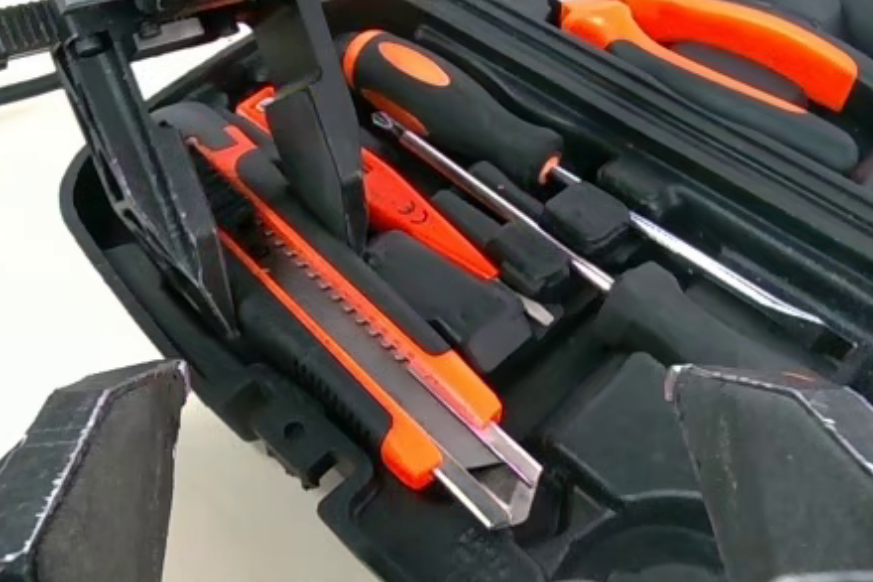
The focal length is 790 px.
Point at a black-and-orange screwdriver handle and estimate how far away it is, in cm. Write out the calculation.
Pixel: (397, 78)
Endpoints: (429, 136), (467, 73)
Size in pixels = √((467 − 429)² + (136 − 73)²) = 74 px
Physical size ≈ 2.3 cm
Depth = focal length × physical size / size in pixels = 790 × 2.3 / 74 = 24.6 cm
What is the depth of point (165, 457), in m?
0.097
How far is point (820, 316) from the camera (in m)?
0.194
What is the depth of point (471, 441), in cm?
17.6
